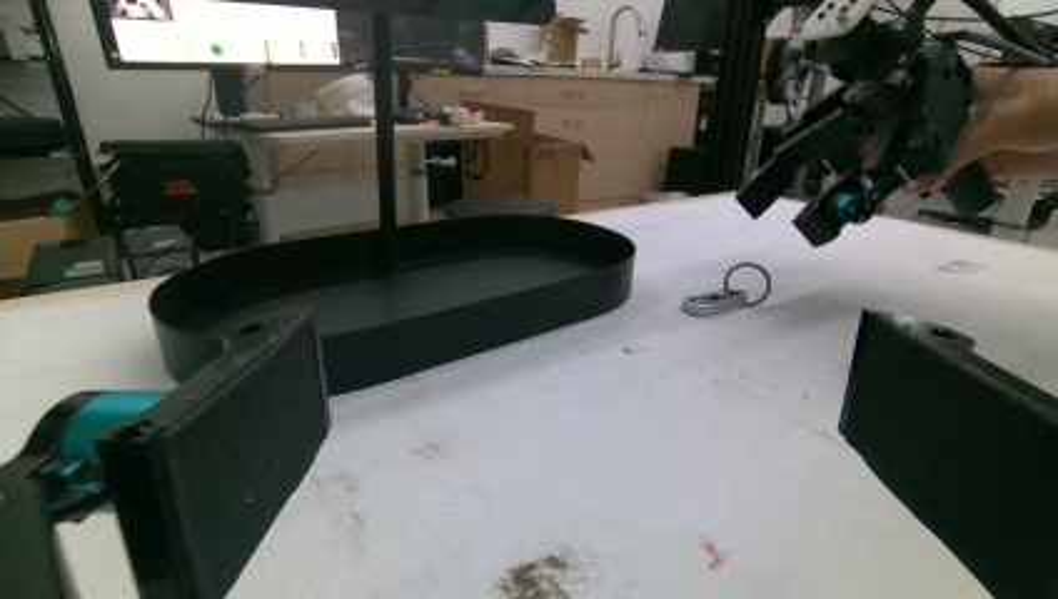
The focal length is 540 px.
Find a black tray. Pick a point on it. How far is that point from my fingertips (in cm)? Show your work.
Where the fingertips would meet: at (575, 335), depth: about 11.4 cm
Black tray: at (430, 293), depth: about 36.8 cm
Forward = object depth - fingertip depth = 36.8 - 11.4 = 25.4 cm
Right of the fingertips: about -7.7 cm
Down from the fingertips: about -1.2 cm
Distance = sqrt(forward^2 + right^2 + down^2) = sqrt(25.4^2 + (-7.7)^2 + (-1.2)^2) = 26.6 cm
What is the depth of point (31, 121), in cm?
218.9
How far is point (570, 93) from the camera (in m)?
2.953
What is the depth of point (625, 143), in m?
3.292
